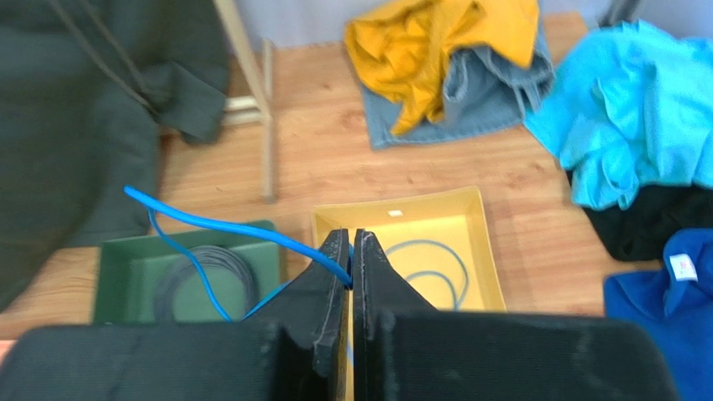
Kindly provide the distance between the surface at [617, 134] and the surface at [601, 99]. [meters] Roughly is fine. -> Just about 0.04m.
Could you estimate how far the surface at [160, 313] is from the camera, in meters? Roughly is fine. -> Its depth is about 0.50m.
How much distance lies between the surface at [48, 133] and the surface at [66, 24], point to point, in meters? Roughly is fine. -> I get 0.11m.
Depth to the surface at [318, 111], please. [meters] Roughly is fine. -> The camera is 0.62m from the surface at [318, 111].
